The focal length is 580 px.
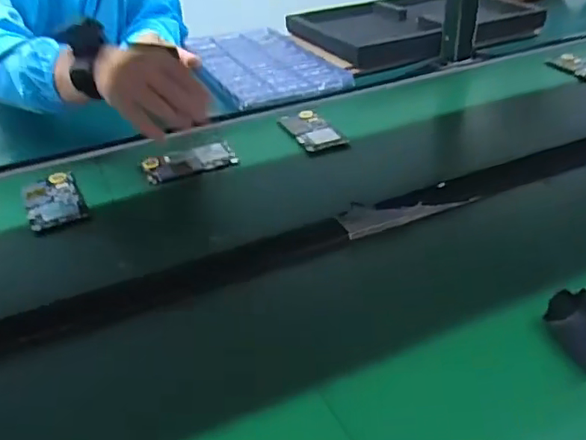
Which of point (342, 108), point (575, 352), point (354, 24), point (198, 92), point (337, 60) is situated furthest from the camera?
point (354, 24)

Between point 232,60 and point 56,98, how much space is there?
0.41 metres

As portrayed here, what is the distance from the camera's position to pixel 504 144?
3.880ft

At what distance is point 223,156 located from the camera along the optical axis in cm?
78.2

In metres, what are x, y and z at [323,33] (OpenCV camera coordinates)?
(0.057, -0.353, 1.100)

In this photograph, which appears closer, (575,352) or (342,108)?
(575,352)

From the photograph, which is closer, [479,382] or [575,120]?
[479,382]

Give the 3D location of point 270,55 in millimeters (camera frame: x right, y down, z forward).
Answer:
(-42, -313, 1104)

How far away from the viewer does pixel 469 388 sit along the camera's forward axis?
475mm

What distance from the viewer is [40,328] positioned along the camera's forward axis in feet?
1.72

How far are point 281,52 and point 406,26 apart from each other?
25.7cm

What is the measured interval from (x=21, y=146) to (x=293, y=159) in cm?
66.9

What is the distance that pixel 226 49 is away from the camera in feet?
3.70

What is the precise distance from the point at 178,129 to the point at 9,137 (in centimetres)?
63.3

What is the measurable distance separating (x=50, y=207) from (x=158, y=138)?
0.15 meters

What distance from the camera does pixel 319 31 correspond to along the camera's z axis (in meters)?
1.11

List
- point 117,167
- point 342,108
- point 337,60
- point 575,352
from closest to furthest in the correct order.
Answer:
point 575,352, point 117,167, point 342,108, point 337,60

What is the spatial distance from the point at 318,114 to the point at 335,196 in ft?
0.44

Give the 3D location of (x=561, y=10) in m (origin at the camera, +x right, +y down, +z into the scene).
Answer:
(0.701, -0.545, 1.521)

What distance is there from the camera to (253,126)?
85.8cm

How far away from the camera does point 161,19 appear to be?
110.0cm

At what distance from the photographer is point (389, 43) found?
105.4 centimetres

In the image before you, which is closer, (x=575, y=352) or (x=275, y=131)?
(x=575, y=352)
